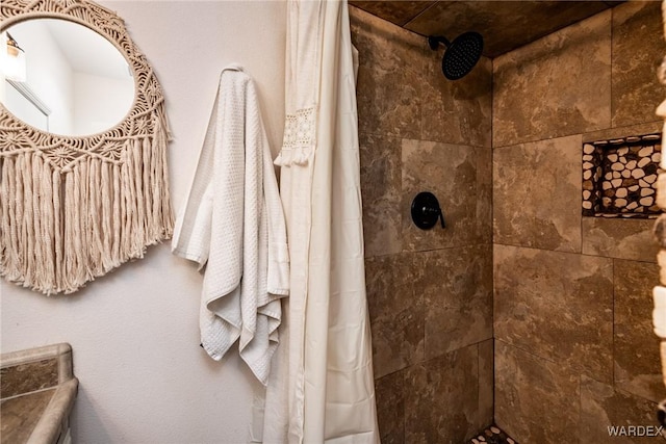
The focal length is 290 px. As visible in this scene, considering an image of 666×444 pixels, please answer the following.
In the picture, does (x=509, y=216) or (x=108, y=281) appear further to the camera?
(x=509, y=216)

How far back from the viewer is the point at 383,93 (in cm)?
111

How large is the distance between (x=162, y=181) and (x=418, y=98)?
1.00 m

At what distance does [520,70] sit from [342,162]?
1088mm

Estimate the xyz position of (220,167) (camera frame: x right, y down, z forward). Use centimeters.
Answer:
(-31, -15, 80)

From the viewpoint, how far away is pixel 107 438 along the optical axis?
2.56ft

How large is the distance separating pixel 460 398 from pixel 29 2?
6.45ft

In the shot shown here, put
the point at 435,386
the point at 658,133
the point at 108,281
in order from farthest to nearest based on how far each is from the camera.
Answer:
the point at 435,386
the point at 658,133
the point at 108,281

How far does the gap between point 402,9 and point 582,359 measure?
149cm

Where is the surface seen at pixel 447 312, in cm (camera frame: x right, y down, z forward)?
(52, 41, 130)

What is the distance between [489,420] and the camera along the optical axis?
145 centimetres

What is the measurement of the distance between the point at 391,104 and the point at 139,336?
114 centimetres

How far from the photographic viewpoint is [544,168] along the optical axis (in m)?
1.23

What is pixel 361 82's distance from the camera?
1061 mm

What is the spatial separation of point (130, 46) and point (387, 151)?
84 centimetres

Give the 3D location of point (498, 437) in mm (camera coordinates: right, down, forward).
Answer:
(800, 1038, 1395)

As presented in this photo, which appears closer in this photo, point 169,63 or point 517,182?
point 169,63

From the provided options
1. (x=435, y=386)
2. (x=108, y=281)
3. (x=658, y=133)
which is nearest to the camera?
(x=108, y=281)

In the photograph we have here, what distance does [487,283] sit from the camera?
1.43m

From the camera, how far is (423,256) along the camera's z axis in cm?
122

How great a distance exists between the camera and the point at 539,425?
1270 millimetres

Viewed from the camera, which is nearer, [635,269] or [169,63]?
[169,63]

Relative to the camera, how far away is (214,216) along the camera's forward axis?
0.78 meters
